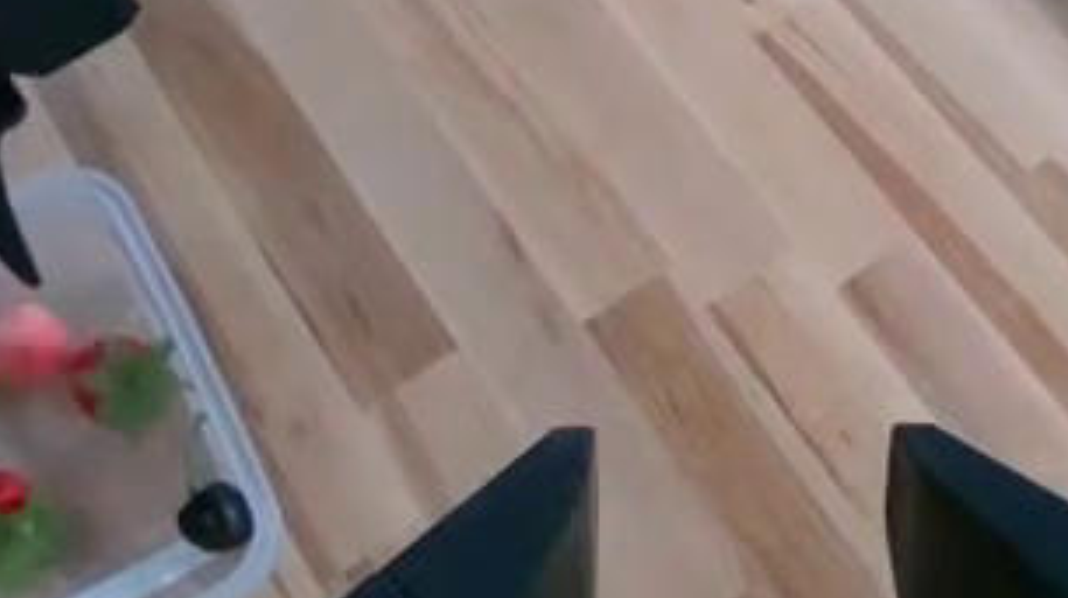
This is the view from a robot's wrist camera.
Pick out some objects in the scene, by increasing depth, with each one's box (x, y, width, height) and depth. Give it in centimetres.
1. black round object: [175, 479, 81, 74]; 39.5 cm
2. red strawberry: [67, 336, 112, 101]; 40.7 cm

